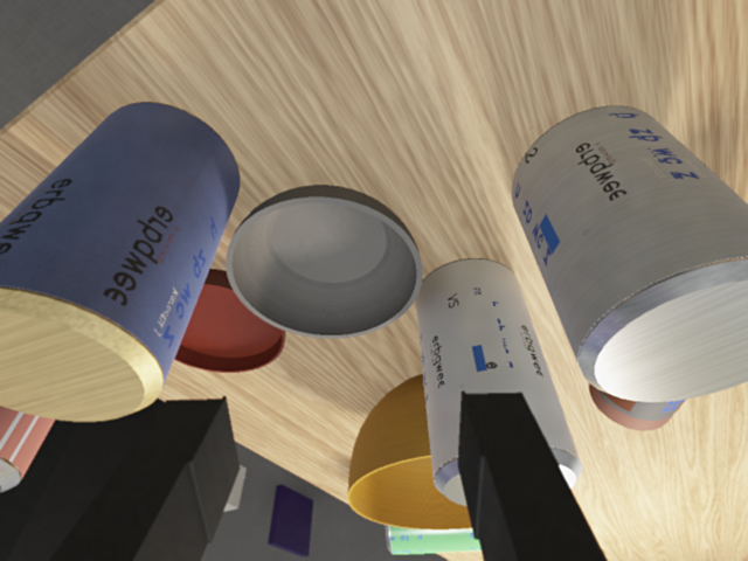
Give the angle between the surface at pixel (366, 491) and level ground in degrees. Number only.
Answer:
85
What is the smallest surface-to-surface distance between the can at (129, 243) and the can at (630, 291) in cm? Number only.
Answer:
13.7
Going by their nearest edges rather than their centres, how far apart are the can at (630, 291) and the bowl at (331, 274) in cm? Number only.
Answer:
5.1
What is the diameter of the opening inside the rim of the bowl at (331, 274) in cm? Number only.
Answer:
9.3
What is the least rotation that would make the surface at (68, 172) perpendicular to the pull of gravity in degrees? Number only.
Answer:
90
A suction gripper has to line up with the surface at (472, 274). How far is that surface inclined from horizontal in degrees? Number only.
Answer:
90
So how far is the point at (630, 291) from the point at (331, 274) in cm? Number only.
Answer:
16.4
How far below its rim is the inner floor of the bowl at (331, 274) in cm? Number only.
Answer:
2.9
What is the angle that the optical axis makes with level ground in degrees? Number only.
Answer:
45
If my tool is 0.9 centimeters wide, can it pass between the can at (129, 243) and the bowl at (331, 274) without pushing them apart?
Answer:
no
